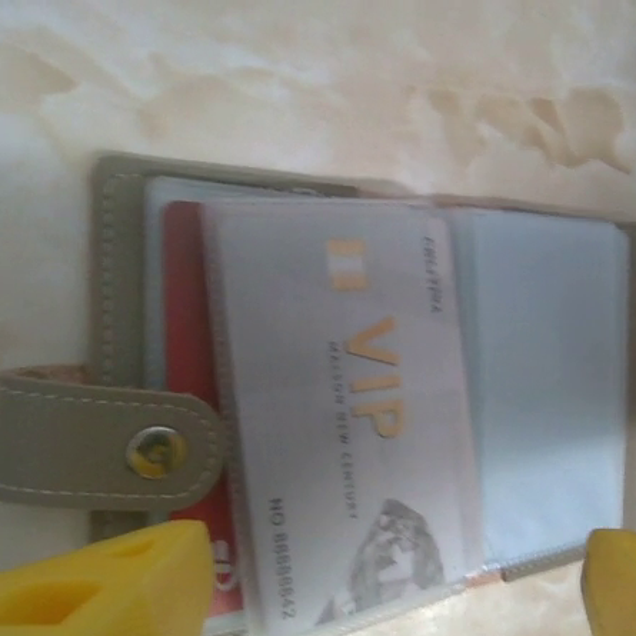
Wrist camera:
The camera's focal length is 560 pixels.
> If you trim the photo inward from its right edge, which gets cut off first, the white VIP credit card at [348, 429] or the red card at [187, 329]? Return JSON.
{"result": "the white VIP credit card"}
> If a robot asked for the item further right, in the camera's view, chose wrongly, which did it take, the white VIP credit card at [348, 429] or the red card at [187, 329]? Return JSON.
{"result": "the red card"}
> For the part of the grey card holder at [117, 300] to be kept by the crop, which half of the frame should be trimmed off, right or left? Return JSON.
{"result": "right"}
